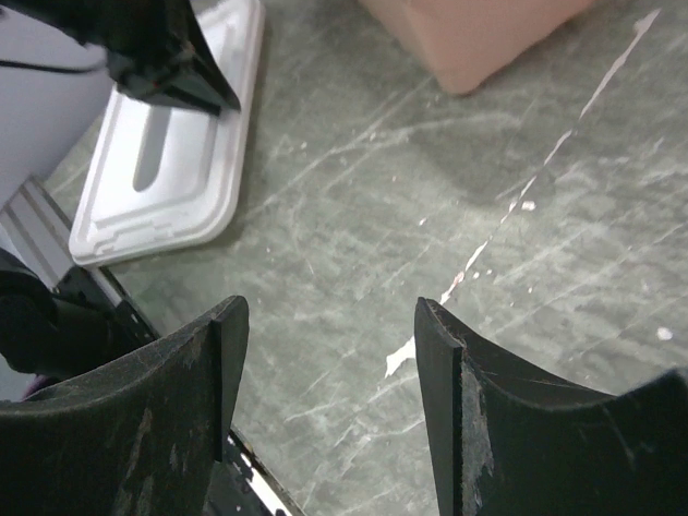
Operator: Left of the end effector or right of it, where's the white lid at x=158, y=202?
Robot: left
Operator: Left of the end effector or right of it, where's the pink box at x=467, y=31?
Robot: right
Operator: The pink box: still ahead of the fingertips after they advance 12 centimetres in the direction they face?
Robot: yes
Operator: Along the direction of approach, how far does the white lid at x=158, y=202 lie ahead of the tips in centimetres? A rough figure will do. Say it as you would aloud.
Robot: twenty-four centimetres
